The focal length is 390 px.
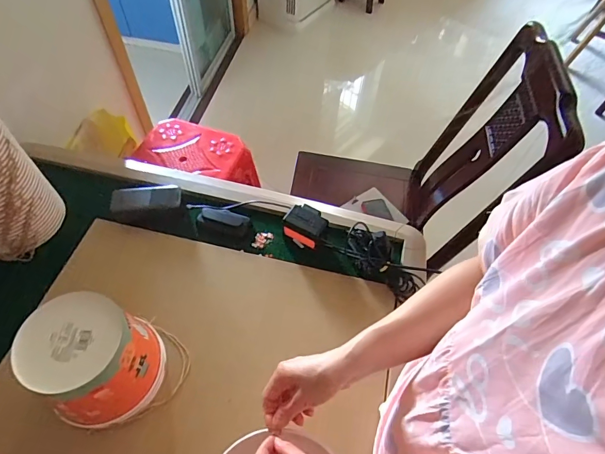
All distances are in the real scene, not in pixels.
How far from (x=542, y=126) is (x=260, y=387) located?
73.8 cm

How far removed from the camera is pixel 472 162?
98.0cm

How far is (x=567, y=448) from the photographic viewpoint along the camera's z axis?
0.24 meters

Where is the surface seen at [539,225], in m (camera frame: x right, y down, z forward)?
(0.193, -0.001, 0.317)

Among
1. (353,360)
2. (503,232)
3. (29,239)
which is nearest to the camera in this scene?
(503,232)

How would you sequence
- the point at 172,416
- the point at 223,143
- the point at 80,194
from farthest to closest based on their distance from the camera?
the point at 223,143 → the point at 80,194 → the point at 172,416

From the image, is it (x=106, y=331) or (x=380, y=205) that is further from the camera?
(x=380, y=205)

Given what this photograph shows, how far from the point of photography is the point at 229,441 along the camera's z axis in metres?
0.59

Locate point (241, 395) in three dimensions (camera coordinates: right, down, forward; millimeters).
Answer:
(-96, 265, 617)

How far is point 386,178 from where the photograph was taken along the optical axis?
1.35 m

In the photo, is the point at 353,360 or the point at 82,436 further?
the point at 82,436

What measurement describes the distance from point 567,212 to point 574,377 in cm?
12.1

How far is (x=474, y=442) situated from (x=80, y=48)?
1446 millimetres

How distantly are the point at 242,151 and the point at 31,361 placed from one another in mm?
778

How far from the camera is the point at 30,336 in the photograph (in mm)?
488

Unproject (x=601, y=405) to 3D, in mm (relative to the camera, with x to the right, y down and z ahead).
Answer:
(171, 102, 223)

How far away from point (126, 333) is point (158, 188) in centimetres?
34.1

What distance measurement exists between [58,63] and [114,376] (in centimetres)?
111.7

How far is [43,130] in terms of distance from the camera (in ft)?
4.25

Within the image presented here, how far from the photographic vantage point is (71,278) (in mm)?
638

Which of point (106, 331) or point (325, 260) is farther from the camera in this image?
point (325, 260)

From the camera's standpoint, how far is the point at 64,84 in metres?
1.26

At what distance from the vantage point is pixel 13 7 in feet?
3.43
